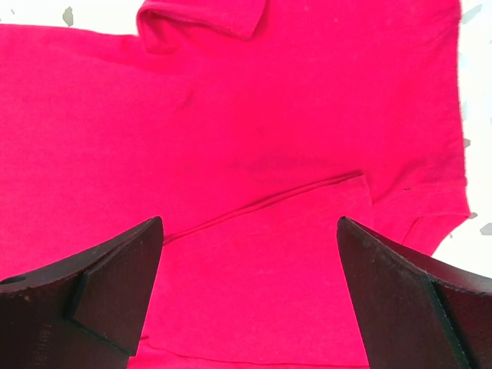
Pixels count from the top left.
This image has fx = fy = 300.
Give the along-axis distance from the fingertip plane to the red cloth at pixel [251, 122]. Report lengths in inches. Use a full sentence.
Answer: The forward offset of the red cloth at pixel [251, 122] from the gripper's fingertips along the approach axis is 3.8 inches.
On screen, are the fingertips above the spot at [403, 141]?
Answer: No.
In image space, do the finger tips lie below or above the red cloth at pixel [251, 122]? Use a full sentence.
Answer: In the image, the finger tips are below the red cloth at pixel [251, 122].
